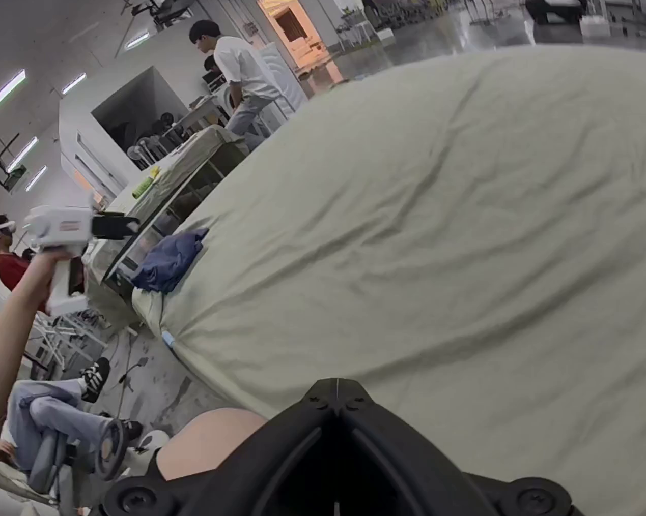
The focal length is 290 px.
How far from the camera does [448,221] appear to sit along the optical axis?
32.9cm

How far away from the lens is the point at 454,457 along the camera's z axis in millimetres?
170

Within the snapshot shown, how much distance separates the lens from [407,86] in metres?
0.73

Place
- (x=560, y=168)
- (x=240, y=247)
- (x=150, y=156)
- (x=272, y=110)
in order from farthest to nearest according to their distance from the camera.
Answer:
(x=150, y=156), (x=272, y=110), (x=240, y=247), (x=560, y=168)

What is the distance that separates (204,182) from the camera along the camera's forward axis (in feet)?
6.65

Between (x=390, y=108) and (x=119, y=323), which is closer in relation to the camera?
(x=390, y=108)

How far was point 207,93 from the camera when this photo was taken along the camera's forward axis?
634.3cm

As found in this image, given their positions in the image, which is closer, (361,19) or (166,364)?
(166,364)

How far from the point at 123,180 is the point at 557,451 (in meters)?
7.16

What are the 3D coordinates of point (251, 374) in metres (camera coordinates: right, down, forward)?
(-0.087, 0.140, 0.326)

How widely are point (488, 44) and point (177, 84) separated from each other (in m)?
6.75

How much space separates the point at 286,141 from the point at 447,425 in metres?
0.90

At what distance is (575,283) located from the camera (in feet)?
0.65

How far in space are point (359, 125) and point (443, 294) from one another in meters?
0.55

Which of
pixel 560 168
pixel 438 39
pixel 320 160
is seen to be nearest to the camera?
pixel 560 168

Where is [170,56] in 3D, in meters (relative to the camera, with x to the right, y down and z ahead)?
(-3.851, -5.013, 5.438)

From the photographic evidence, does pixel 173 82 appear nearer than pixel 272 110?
No

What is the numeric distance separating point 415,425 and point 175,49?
8460 mm

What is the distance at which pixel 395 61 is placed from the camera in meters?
2.98

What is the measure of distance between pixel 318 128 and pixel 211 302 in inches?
23.71

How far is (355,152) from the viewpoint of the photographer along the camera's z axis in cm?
58.1

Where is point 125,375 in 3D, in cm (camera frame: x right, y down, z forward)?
(-122.1, 71.2, 142.1)

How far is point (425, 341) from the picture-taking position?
0.25 metres
